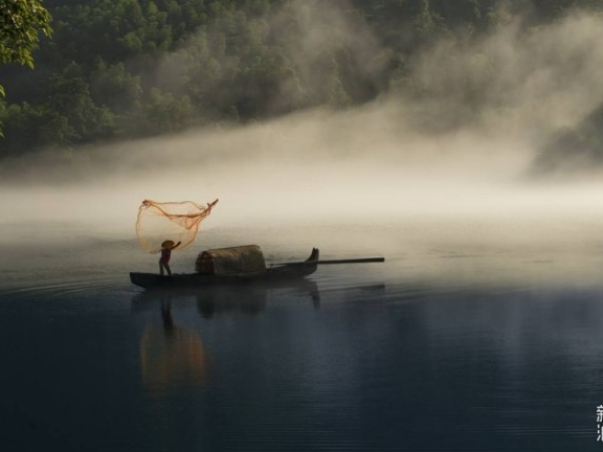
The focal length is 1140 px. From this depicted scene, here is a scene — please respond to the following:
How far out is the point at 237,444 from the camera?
29.1 m

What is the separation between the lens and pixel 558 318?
47841 mm

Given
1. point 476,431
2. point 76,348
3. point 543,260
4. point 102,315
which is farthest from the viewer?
point 543,260

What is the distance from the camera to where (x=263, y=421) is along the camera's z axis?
102 feet

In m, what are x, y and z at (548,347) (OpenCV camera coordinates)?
(8.83, 4.37, 40.83)

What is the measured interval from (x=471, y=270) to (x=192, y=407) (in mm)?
37464

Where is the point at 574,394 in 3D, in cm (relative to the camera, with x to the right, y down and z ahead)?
(798, 495, 3337)

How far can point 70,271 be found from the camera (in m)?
67.6

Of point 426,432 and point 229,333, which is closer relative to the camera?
point 426,432

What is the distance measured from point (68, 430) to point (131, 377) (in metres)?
6.14

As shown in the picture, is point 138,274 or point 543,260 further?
point 543,260

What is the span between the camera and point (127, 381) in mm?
36146

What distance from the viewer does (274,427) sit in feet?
99.9

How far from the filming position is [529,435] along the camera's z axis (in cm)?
2924

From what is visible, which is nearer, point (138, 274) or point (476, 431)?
point (476, 431)

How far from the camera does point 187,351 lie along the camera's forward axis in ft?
136

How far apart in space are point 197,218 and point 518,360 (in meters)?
28.0

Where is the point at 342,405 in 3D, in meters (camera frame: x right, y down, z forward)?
(1.17, 5.09, 32.40)

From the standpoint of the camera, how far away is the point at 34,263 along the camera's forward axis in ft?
244

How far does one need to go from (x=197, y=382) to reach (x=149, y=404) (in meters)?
2.90

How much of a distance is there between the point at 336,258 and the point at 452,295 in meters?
19.4

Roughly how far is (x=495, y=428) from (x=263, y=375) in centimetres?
936

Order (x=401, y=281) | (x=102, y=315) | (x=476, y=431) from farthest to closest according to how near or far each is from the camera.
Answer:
(x=401, y=281)
(x=102, y=315)
(x=476, y=431)
